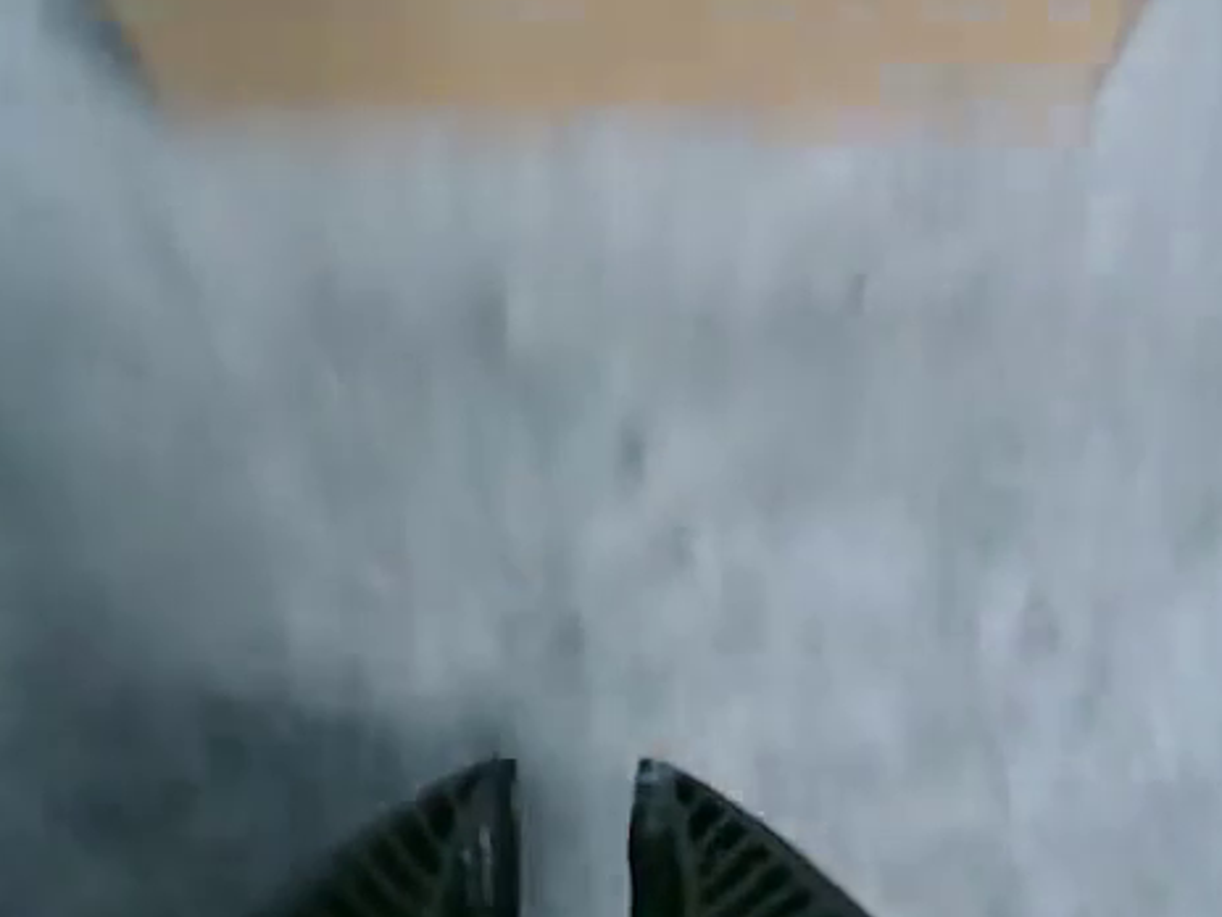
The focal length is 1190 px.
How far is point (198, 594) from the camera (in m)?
0.170
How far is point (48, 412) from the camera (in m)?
0.181
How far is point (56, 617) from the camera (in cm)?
16.9
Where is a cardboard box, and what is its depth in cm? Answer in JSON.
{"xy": [828, 27], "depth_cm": 18.1}
